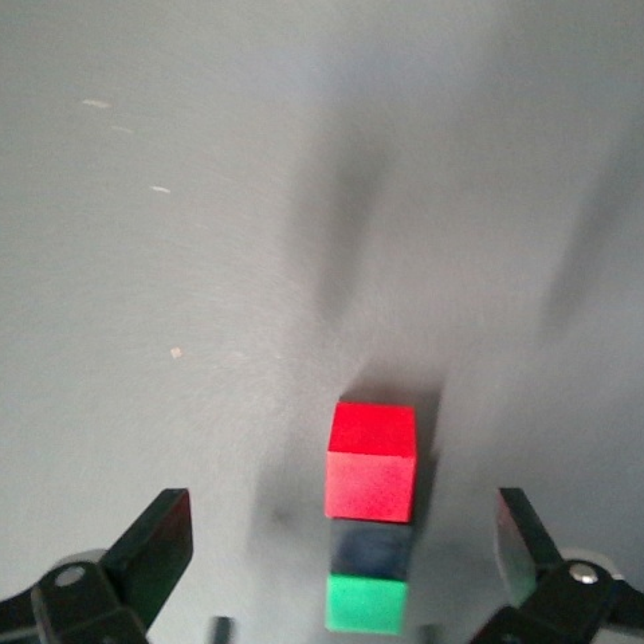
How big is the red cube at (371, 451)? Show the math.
True size ≈ 4.6 cm
Edge pixels: (367, 520), (375, 405)
Apparent size = √((375 − 367)² + (520 − 405)²) = 115 px
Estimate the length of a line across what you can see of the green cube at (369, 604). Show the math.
True size ≈ 3.1 cm
Edge pixels: (326, 602), (404, 607)
Apparent size = √((404 − 326)² + (607 − 602)²) = 78 px
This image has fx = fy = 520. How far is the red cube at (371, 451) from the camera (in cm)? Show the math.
Distance from the camera = focal length × true size ÷ apparent size = 520 × 4.6 ÷ 115 = 20.8 cm
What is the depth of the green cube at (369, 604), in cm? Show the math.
Distance from the camera = focal length × true size ÷ apparent size = 520 × 3.1 ÷ 78 = 20.7 cm
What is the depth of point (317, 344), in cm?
21.9
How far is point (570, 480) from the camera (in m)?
0.237
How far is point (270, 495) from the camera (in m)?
0.249
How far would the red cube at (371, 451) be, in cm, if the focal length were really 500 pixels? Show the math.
Distance from the camera = focal length × true size ÷ apparent size = 500 × 4.6 ÷ 115 = 20.0 cm
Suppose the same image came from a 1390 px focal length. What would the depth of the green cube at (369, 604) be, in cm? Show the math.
Distance from the camera = focal length × true size ÷ apparent size = 1390 × 3.1 ÷ 78 = 55.2 cm
